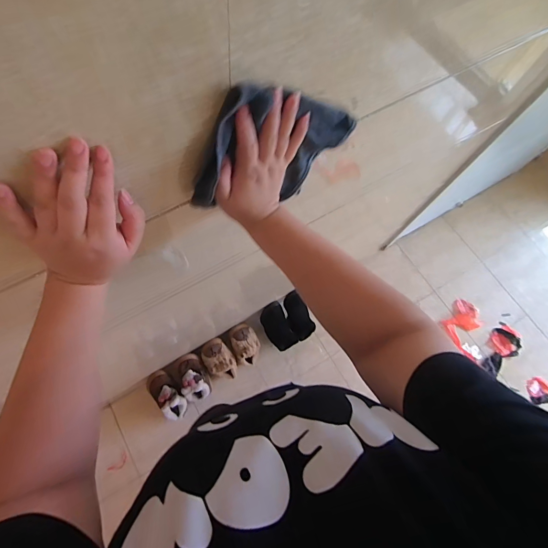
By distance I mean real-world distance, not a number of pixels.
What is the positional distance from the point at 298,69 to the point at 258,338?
118.0cm

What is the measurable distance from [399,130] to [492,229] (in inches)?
26.32

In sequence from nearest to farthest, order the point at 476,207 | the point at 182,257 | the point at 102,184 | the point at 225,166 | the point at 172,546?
the point at 172,546
the point at 102,184
the point at 225,166
the point at 182,257
the point at 476,207

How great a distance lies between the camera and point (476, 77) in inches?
78.76

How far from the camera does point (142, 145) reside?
0.302 m

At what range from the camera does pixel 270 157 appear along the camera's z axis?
39.0 cm

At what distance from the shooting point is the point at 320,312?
0.435 meters

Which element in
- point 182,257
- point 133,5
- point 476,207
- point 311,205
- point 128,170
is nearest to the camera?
point 133,5

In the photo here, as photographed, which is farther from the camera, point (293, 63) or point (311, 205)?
point (311, 205)

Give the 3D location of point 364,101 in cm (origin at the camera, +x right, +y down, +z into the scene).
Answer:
(11.2, -21.9, 43.9)

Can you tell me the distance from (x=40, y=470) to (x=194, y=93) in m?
0.351

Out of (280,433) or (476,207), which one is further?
(476,207)

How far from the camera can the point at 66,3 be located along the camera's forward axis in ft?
0.585

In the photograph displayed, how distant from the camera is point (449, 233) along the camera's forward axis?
179.0 centimetres

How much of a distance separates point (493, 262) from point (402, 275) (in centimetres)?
48.3

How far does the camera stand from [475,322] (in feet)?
5.547

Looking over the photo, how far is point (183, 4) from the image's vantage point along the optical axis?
0.710ft

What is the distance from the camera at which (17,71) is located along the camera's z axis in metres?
0.191

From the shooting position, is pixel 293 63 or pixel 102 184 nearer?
pixel 102 184

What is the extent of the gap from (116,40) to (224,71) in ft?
0.314

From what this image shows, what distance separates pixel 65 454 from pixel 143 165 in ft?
0.923

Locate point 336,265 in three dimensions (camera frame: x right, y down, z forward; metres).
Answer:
(0.069, -0.011, 0.407)

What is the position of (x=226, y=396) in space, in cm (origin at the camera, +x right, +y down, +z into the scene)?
(-20.2, 49.6, 142.2)
